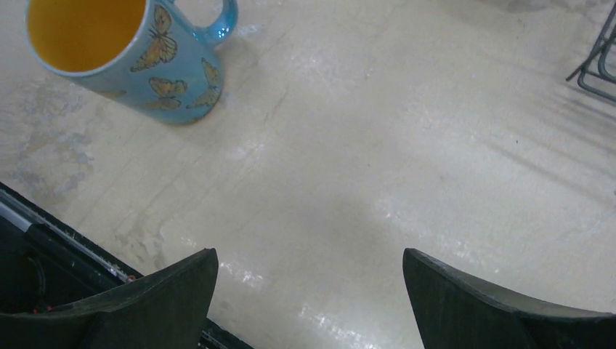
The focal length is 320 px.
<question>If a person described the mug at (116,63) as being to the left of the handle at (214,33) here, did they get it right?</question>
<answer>yes</answer>
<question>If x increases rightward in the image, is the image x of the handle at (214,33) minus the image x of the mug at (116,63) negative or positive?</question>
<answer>positive</answer>
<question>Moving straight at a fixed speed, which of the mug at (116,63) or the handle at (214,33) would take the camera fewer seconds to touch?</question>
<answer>the mug</answer>
